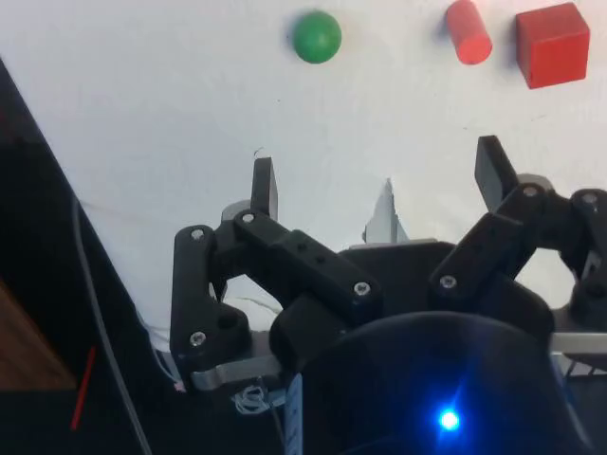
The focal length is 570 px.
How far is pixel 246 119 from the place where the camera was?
0.61m

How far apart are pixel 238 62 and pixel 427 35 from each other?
179 millimetres

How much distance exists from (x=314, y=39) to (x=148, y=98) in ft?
0.63

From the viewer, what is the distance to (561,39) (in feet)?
1.59

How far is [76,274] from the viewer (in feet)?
6.22

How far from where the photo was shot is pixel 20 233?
69.15 inches

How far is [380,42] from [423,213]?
0.24 meters

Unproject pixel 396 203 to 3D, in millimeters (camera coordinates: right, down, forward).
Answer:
(110, -41, 690)

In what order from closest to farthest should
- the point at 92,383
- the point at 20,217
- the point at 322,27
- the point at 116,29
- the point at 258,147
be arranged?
the point at 322,27, the point at 116,29, the point at 258,147, the point at 20,217, the point at 92,383

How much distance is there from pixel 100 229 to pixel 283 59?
344 mm

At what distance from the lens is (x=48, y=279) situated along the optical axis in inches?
75.50

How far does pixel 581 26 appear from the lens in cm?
48.5

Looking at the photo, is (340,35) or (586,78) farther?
(586,78)

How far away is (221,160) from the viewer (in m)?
0.65

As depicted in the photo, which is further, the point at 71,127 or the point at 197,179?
the point at 197,179

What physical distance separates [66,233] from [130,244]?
110.8 centimetres

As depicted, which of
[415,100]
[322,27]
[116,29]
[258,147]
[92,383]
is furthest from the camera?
[92,383]

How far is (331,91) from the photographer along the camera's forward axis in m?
0.58

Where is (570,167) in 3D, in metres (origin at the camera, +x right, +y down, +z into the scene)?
(0.299, -0.080, 0.656)

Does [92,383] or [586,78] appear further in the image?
[92,383]

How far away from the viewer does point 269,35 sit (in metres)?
0.54

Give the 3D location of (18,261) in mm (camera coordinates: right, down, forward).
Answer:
(-911, 74, 1848)

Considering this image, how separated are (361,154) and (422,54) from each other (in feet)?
0.43
